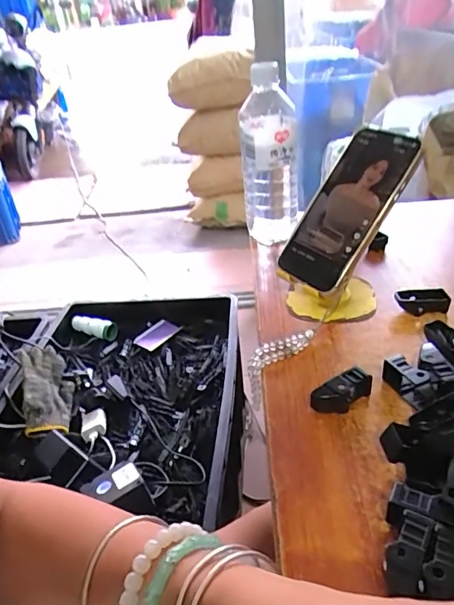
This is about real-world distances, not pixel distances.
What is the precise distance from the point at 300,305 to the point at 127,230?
6.416 ft

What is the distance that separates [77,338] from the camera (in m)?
1.083

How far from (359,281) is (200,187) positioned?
167.6 cm

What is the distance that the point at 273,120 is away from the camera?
568 mm

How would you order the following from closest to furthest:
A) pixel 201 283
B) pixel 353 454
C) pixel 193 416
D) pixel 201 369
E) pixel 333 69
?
pixel 353 454
pixel 193 416
pixel 201 369
pixel 201 283
pixel 333 69

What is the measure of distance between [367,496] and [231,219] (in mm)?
1803

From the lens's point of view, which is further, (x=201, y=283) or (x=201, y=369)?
(x=201, y=283)

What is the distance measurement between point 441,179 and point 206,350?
559mm

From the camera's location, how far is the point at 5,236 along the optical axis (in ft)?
7.211

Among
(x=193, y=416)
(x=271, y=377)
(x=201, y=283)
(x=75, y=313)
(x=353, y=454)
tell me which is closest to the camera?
(x=353, y=454)

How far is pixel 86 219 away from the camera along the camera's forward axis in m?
2.360

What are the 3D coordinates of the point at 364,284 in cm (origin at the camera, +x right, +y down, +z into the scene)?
(15.2, -2.0, 51.8)

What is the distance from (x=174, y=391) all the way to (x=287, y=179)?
0.482m

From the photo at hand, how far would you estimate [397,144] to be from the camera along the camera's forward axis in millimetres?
445

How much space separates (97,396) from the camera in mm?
877

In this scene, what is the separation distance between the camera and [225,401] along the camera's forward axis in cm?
85.1

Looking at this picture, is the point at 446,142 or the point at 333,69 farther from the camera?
the point at 333,69

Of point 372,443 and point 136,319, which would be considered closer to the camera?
point 372,443

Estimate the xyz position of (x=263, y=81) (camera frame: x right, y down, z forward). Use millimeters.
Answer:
(42, -261, 553)

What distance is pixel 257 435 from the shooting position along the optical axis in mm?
1099

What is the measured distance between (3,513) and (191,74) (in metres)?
1.836

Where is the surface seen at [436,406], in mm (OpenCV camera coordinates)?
(155, 77, 346)

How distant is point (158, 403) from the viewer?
87.6cm
